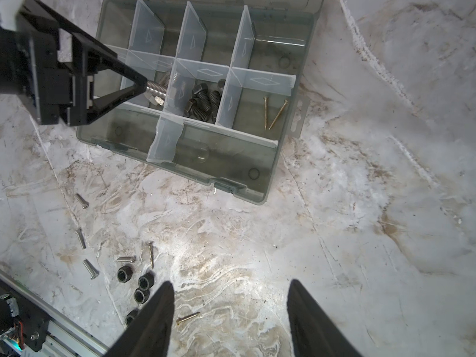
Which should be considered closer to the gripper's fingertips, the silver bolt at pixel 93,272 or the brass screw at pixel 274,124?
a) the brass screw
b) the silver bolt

a

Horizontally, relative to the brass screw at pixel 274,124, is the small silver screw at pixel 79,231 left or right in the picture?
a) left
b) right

a

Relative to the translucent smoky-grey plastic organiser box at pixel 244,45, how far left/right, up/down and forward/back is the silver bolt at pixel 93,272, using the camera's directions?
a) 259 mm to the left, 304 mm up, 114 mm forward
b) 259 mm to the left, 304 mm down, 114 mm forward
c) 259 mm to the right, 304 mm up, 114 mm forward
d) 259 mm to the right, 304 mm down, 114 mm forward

b

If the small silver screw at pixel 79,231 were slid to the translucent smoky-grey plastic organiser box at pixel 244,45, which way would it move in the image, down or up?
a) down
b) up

b

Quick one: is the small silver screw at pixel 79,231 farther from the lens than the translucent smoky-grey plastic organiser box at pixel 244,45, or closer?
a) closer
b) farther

b

